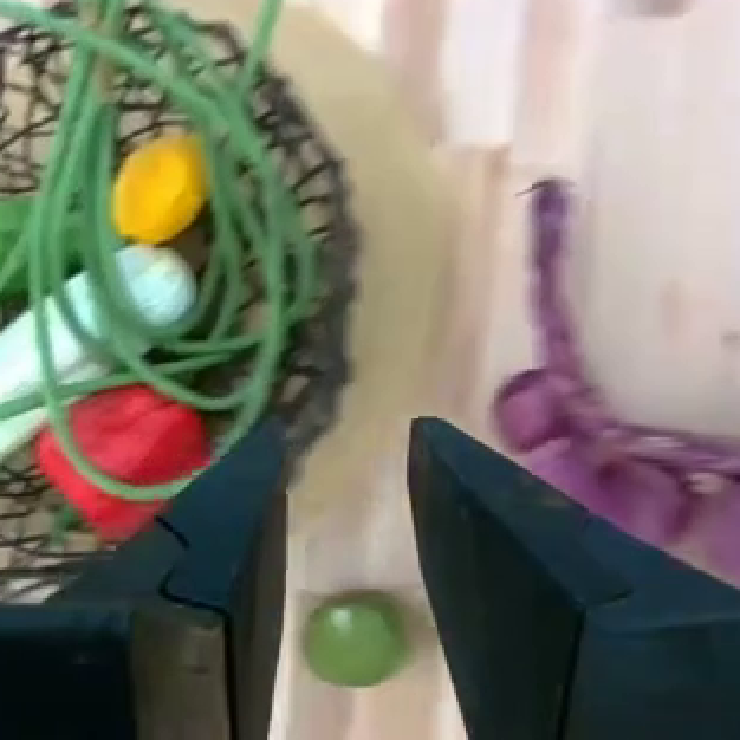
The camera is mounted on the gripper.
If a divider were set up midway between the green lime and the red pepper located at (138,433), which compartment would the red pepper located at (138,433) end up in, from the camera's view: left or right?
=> left
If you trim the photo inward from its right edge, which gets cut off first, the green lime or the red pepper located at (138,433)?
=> the green lime
